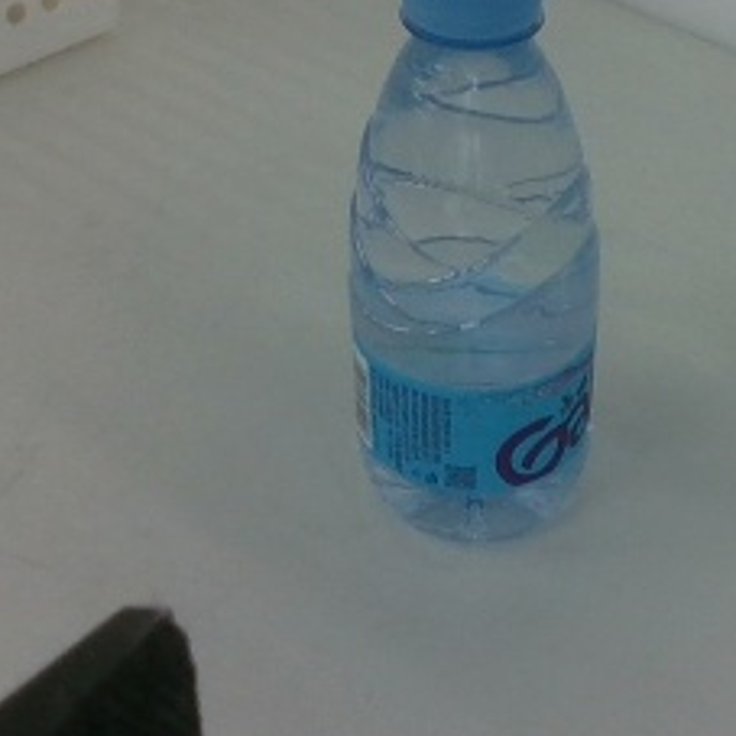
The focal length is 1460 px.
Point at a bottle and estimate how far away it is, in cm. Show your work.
Pixel: (474, 238)
Edges: (351, 235), (594, 235)
Size in pixels = 594 - 351 = 243 px
Physical size ≈ 6.0 cm
Depth = focal length · physical size / size in pixels = 1460 · 6.0 / 243 = 36.0 cm
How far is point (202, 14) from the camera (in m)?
0.63
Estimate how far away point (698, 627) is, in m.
0.39
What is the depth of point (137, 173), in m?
0.54
